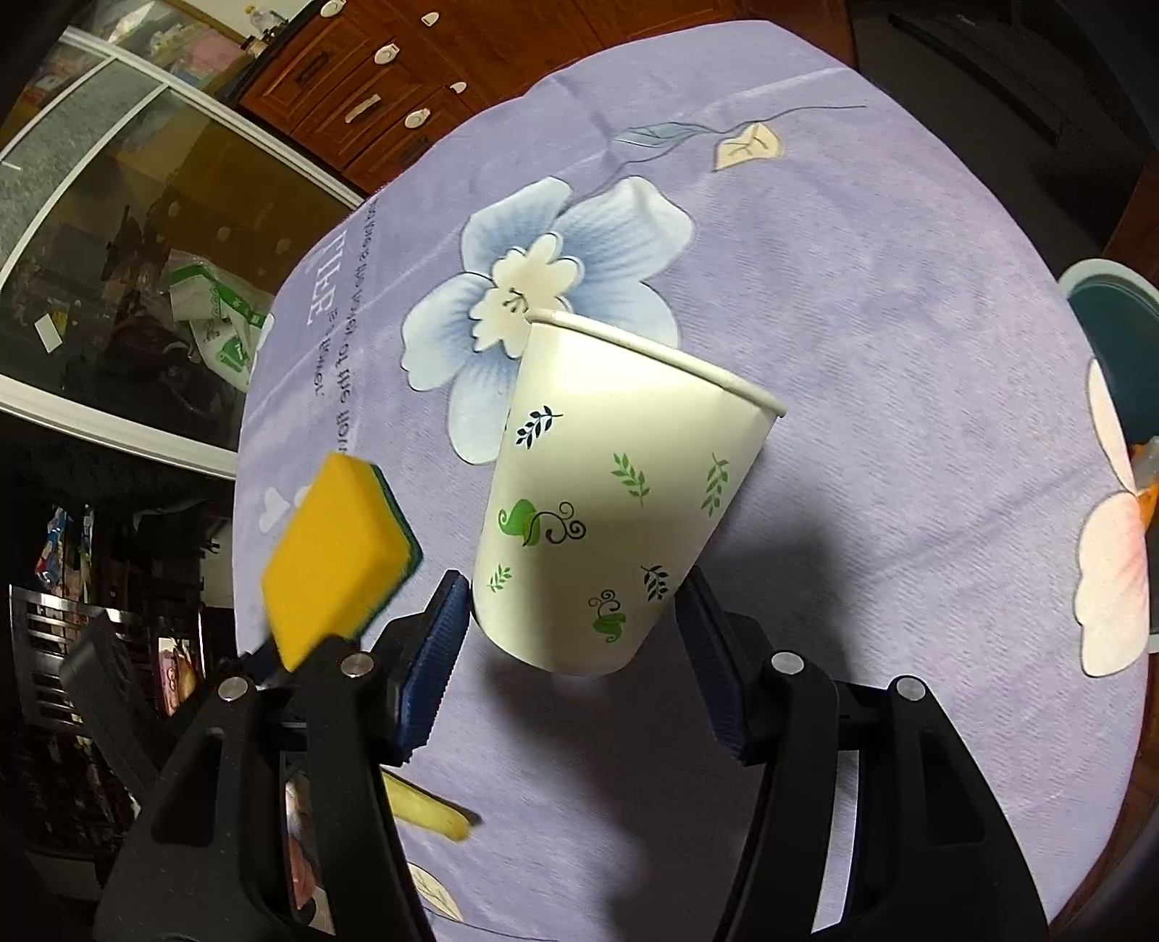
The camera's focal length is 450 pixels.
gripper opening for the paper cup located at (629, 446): 2 inches.
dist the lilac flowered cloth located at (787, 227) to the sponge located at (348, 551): 9 inches.
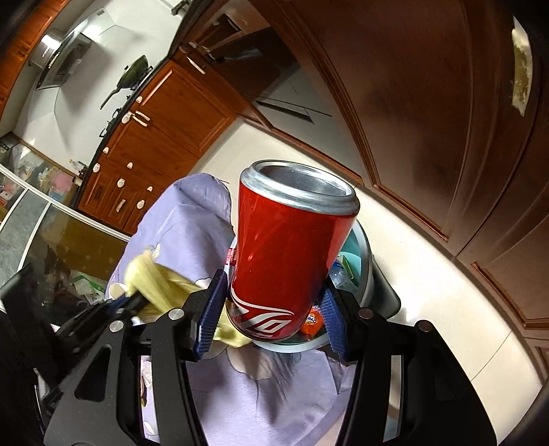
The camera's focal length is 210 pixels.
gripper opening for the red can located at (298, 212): 2 inches.
